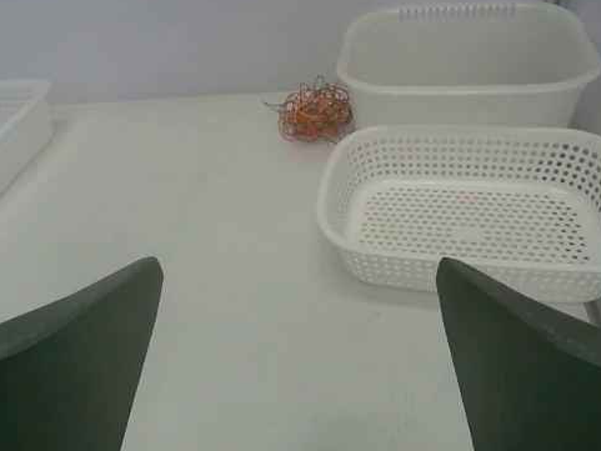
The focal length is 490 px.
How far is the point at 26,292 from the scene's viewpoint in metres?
0.650

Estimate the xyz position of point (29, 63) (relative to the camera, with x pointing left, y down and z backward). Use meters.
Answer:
(0.561, -0.336, -0.988)

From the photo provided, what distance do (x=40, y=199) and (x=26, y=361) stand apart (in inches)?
32.39

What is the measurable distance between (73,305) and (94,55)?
1.000 metres

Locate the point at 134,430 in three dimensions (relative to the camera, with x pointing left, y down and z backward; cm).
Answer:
(16.7, 20.6, -49.4)

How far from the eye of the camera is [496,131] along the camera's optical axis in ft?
2.131

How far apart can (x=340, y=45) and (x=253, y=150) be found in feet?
0.859

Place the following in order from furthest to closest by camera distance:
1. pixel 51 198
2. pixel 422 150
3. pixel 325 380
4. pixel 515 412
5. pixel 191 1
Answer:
pixel 191 1 > pixel 51 198 > pixel 422 150 > pixel 325 380 > pixel 515 412

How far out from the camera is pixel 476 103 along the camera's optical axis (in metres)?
0.621

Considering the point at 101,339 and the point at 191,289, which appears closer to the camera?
the point at 101,339

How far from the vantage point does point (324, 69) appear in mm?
923

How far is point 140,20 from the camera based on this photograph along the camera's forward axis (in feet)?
2.934

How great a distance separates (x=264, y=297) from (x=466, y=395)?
0.476m

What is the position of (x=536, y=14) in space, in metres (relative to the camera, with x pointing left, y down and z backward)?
(-0.379, -0.339, -0.766)

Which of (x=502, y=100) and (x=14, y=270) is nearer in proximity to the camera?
(x=502, y=100)

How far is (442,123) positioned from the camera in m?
0.660

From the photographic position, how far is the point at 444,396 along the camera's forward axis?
1.570 ft

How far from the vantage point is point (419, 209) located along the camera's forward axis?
0.668m

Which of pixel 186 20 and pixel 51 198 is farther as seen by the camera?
pixel 186 20

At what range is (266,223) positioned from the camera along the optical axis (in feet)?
2.266

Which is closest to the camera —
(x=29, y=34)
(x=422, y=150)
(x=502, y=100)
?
(x=502, y=100)

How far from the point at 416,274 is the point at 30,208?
0.626 meters

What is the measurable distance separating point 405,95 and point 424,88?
0.025 meters
